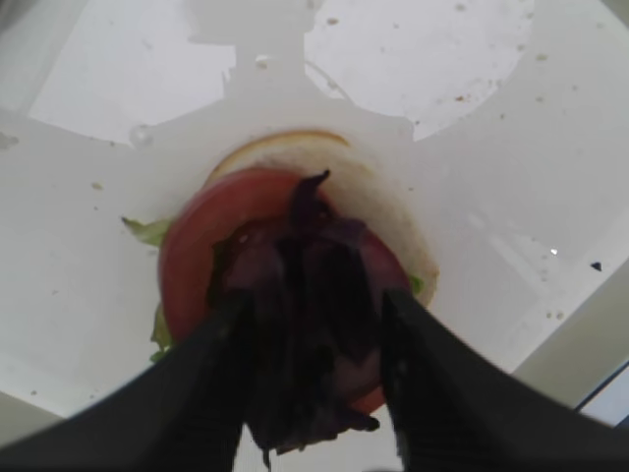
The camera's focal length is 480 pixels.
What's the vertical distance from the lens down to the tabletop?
6.0in

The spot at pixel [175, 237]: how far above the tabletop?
1.1in

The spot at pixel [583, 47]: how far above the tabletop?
0.0in

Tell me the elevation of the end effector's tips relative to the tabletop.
2.1in

